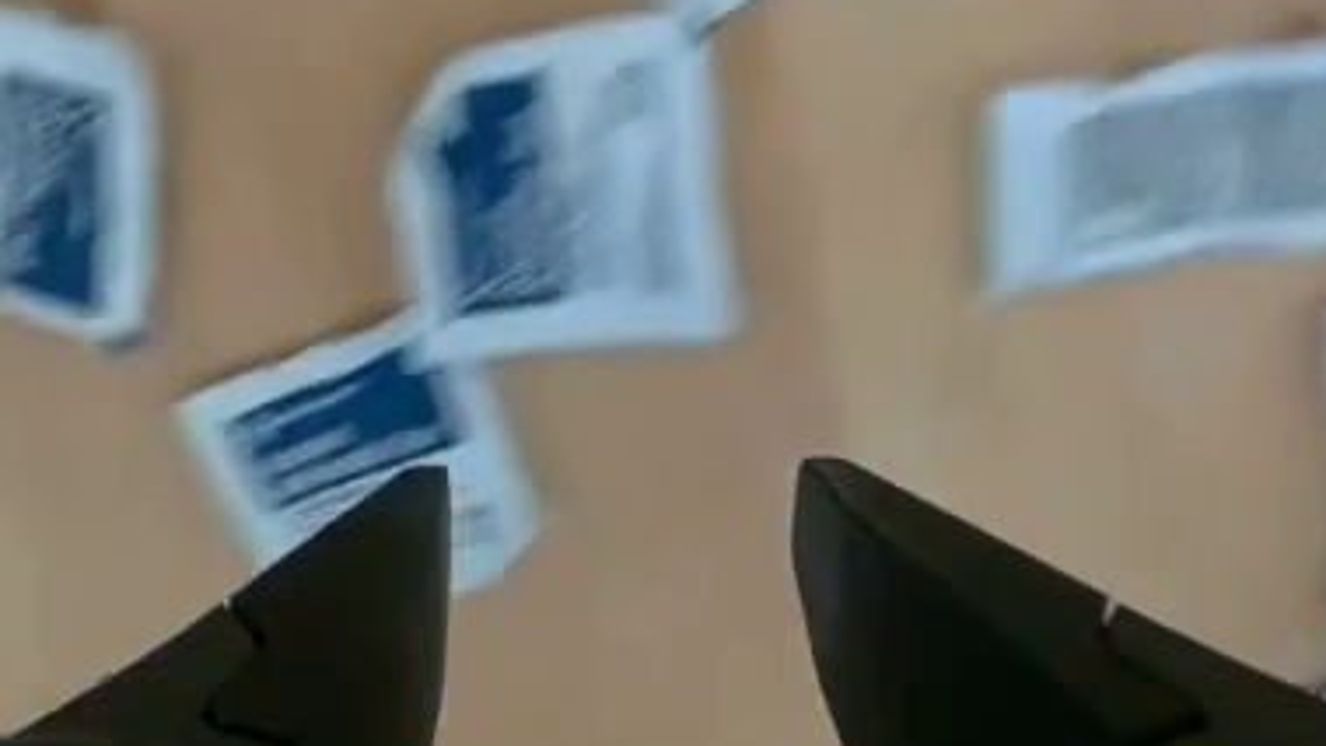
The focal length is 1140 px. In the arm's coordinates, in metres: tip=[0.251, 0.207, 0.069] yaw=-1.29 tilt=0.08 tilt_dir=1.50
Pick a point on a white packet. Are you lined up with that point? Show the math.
White packet: pixel (554, 180)
Spot straight below the gripper: (613, 286)
Offset right in the picture: about -0.009 m
Offset up in the picture: about 0.016 m
Picture right, in the arm's axes = (cos(yaw), sin(yaw)) = (cos(-1.29), sin(-1.29)) = (0.277, -0.961)
Picture up, in the arm's axes = (-sin(yaw), cos(yaw)) = (0.961, 0.277)
Move = offset right * picture right + offset up * picture up = -0.009 * (0.277, -0.961) + 0.016 * (0.961, 0.277) = (0.013, 0.013) m
Goal = tip + move = (0.251, 0.207) + (0.013, 0.013) = (0.264, 0.220) m
Distance to move = sqrt(0.013^2 + 0.013^2) = 0.018 m
Lined up (within 0.02 m)? 0.018 < 0.02, so yes
